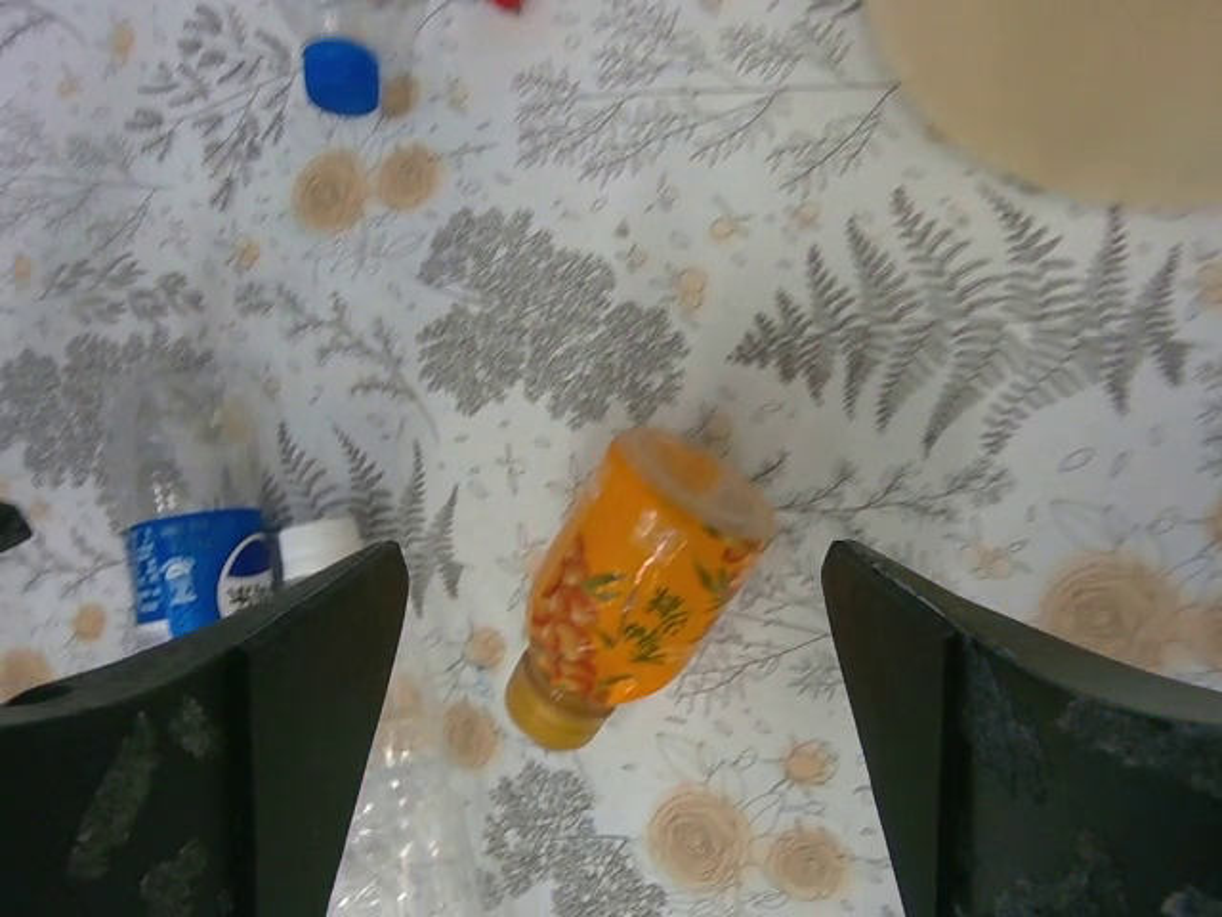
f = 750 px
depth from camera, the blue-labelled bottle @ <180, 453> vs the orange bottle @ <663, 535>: farther
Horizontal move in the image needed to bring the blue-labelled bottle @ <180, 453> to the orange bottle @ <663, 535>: right.
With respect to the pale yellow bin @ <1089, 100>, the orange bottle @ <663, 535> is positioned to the left in the frame.
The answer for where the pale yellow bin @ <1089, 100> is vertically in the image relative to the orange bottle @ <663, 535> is up.
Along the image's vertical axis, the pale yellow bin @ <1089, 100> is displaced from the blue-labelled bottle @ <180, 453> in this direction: up.
